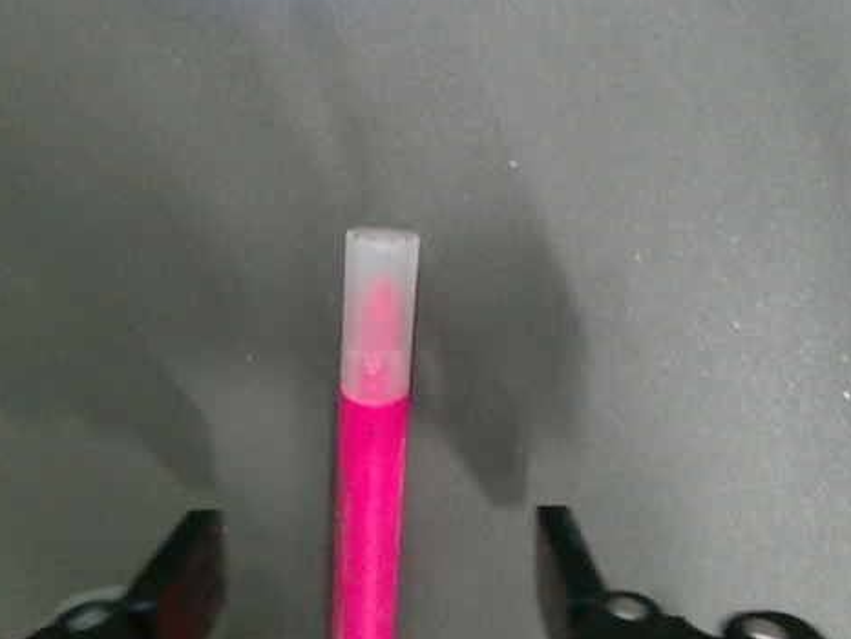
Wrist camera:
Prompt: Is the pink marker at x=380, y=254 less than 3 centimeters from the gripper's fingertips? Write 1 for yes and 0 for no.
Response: 0

